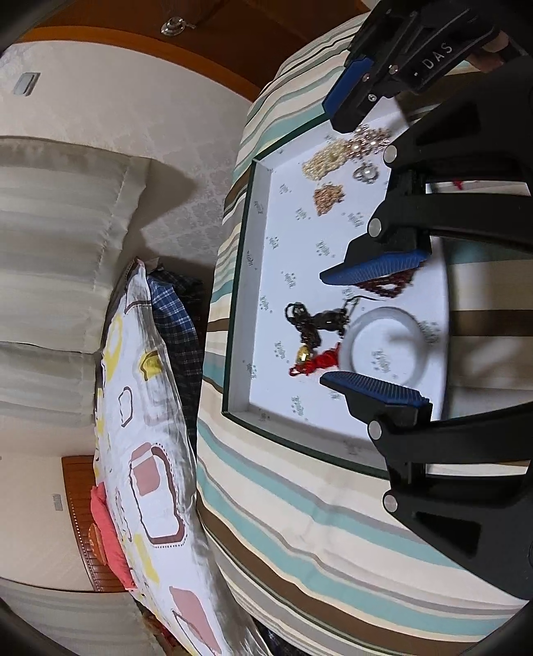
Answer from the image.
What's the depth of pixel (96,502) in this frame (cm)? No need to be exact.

124 cm

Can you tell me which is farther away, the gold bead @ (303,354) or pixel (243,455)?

pixel (243,455)

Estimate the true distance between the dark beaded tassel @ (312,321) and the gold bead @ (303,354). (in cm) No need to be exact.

3 cm

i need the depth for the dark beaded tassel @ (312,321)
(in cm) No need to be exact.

22 cm

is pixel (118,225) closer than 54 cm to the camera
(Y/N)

N

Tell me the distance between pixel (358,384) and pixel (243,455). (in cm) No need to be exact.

23 cm

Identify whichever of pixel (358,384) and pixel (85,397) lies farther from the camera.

pixel (85,397)

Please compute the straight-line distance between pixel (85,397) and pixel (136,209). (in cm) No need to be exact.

99 cm

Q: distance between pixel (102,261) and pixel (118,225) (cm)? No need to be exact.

14 cm

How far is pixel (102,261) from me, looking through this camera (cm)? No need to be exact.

72 cm

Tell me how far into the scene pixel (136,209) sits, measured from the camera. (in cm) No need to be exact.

73 cm

